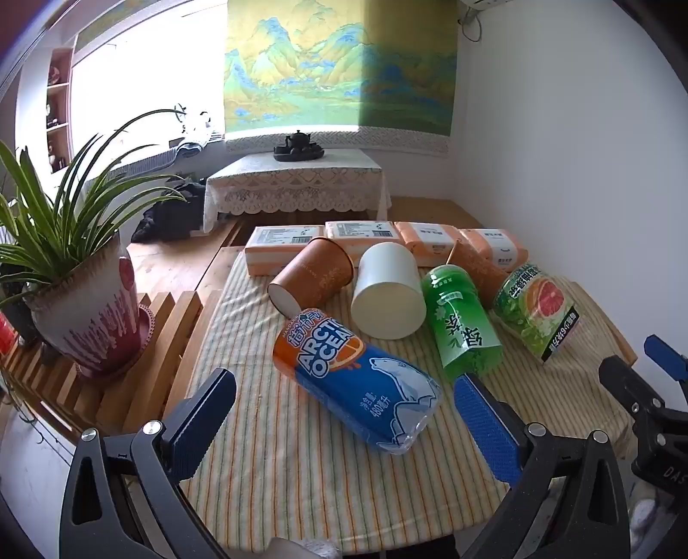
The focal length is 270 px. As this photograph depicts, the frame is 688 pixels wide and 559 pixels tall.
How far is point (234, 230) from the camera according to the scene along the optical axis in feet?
4.176

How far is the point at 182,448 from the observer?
6.0 cm

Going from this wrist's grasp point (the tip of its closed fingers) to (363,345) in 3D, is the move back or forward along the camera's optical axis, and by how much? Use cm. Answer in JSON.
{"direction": "forward", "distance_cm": 6.5}

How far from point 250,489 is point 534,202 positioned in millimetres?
1366

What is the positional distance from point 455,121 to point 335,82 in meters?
0.827

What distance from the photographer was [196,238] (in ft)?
3.839

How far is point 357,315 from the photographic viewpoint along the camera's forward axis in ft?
0.881

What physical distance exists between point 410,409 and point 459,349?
8.5 cm

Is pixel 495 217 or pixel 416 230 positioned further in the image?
pixel 495 217

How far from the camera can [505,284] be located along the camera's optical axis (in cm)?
26.6

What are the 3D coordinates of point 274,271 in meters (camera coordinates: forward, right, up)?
(0.364, -0.100, 0.031)

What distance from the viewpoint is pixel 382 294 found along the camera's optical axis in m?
0.249

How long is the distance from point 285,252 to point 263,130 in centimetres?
146.1

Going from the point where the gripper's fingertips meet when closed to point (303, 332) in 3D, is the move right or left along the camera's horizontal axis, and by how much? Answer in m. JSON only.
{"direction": "left", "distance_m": 0.032}

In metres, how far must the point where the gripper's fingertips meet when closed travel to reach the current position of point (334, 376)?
0.053

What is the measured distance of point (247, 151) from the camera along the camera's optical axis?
1.411m

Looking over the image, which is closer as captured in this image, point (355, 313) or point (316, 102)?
point (355, 313)

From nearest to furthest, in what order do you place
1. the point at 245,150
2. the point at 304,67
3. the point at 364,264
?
1. the point at 364,264
2. the point at 304,67
3. the point at 245,150

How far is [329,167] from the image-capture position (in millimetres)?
936

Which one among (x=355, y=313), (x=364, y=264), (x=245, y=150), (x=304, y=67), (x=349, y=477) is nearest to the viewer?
(x=349, y=477)

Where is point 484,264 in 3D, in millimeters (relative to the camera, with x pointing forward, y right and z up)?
(307, 179, 37)

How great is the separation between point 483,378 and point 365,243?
239mm

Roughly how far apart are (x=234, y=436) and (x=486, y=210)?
1617 millimetres

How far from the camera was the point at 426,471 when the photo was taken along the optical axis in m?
0.168

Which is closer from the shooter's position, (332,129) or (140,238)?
(140,238)

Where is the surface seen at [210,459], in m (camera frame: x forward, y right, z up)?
(0.164, -0.111, -0.136)

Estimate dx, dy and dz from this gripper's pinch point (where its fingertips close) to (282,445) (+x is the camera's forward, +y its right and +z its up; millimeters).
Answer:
(53, -50, -88)
